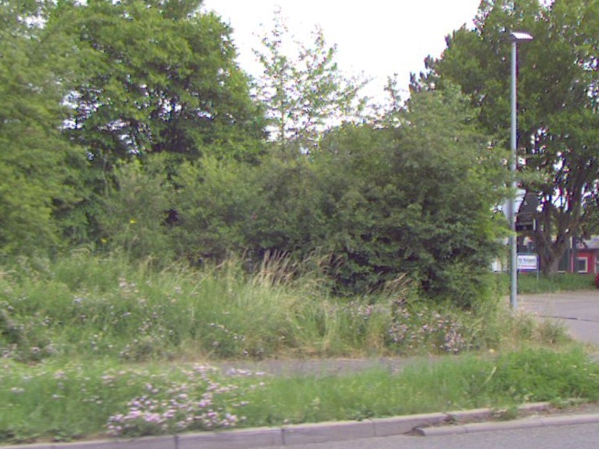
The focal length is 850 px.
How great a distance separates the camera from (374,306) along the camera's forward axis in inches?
571

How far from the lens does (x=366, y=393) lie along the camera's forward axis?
8418mm

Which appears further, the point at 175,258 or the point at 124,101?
the point at 124,101

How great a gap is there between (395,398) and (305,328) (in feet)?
18.3

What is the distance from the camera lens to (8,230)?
12159 millimetres

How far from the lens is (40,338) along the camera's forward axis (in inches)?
441

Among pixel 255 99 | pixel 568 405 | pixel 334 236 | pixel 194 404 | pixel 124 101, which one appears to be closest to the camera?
pixel 194 404

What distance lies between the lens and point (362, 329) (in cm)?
1440

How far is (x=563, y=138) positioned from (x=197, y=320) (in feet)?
96.1

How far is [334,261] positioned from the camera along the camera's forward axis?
638 inches

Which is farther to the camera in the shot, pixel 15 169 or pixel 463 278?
pixel 463 278

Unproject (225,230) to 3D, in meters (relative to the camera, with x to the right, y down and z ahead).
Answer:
(-1.45, 0.12, 16.38)

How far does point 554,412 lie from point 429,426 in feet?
5.50

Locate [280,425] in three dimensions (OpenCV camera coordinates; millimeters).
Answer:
(-168, 1659, 7198)

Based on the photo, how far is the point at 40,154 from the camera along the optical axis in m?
15.2

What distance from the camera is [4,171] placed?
12.4 metres

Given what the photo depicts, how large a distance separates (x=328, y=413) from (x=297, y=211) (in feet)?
30.4

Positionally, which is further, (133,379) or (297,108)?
(297,108)

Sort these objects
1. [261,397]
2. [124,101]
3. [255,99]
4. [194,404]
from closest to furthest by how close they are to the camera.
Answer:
1. [194,404]
2. [261,397]
3. [124,101]
4. [255,99]

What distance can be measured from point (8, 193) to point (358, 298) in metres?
6.67

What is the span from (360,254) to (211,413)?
922 cm

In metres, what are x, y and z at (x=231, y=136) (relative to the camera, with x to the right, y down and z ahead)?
(-2.38, -2.89, 29.07)

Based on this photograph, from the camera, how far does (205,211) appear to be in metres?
16.8
